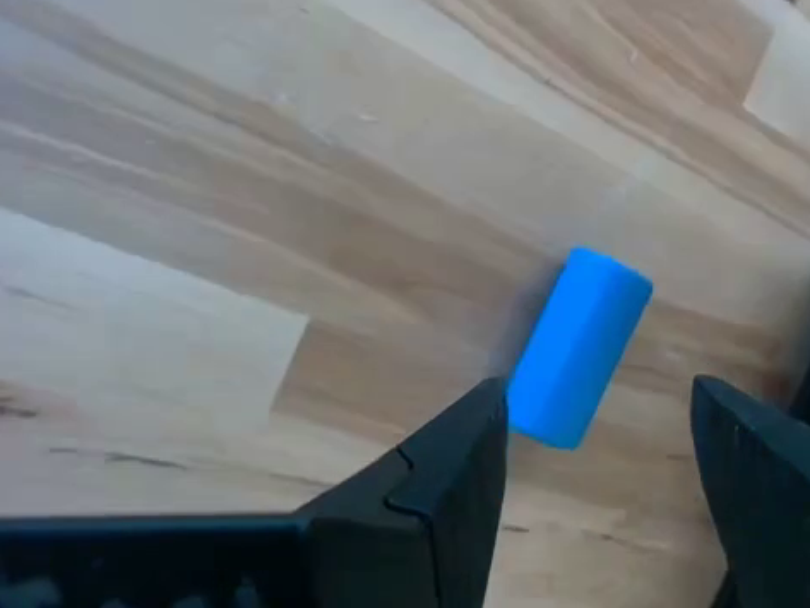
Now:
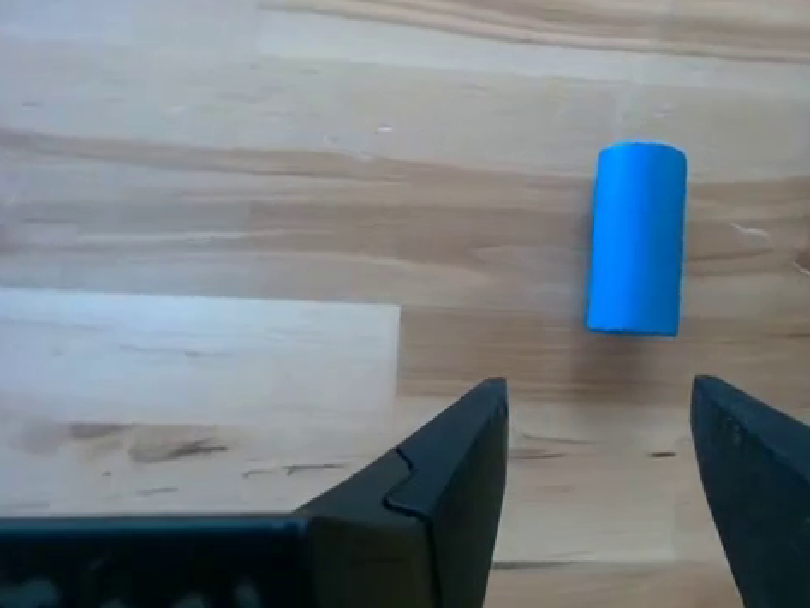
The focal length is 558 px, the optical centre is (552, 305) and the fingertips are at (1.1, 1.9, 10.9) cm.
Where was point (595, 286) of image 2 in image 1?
[519, 374]
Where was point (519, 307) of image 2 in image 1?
[434, 358]
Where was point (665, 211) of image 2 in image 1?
[615, 338]
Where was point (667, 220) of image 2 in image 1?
[613, 346]
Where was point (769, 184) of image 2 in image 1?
[702, 317]
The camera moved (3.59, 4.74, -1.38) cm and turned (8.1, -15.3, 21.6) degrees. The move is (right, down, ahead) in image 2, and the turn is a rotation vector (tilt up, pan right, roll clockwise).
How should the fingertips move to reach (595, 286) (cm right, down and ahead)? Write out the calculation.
Match in image 1: (519, 374)
Lens distortion: small
Without the rotation = (519, 374) rotated by (-8.1, 15.3, -21.6) degrees = (713, 437)
Disparity in y = 437 - 286 = 151 px
Pixels from centre = 437 - 305 = 132 px
Depth = (focal length · move down - pixels from centre · move ahead) / disparity = (558 · 4.74 - 132 · (-1.38)) / 151 = (2644.92 - (-182.16)) / 151 = 2827.08 / 151 = 18.7 cm
Right of the camera = (x - centre x) · depth / focal length = (595 - 552) · 18.7 / 558 = 1.4 cm
Down from the camera = (y - centre y) · depth / focal length = (286 - 305) · 18.7 / 558 = -0.6 cm
Offset = (right, down, depth) - fingertips = (1.4, -0.6, 18.7) - (1.1, 1.9, 10.9) = (0.3, -2.5, 7.8) cm
Between the fingers? no
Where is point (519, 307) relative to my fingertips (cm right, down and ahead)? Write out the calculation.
Match in image 1: (434, 358)
Lens distortion: small
Without the rotation = (434, 358) rotated by (-8.1, 15.3, -21.6) degrees = (623, 449)
Disparity in y = 449 - 307 = 142 px
Pixels from centre = 449 - 305 = 144 px
Depth = (focal length · move down - pixels from centre · move ahead) / disparity = (558 · 4.74 - 144 · (-1.38)) / 142 = (2644.92 - (-198.72)) / 142 = 2843.64 / 142 = 20.0 cm
Right of the camera = (x - centre x) · depth / focal length = (519 - 552) · 20.0 / 558 = -1.2 cm
Down from the camera = (y - centre y) · depth / focal length = (307 - 305) · 20.0 / 558 = 0.1 cm
Offset = (right, down, depth) - fingertips = (-1.2, 0.1, 20.0) - (1.1, 1.9, 10.9) = (-2.3, -1.8, 9.1) cm
Between the fingers? no
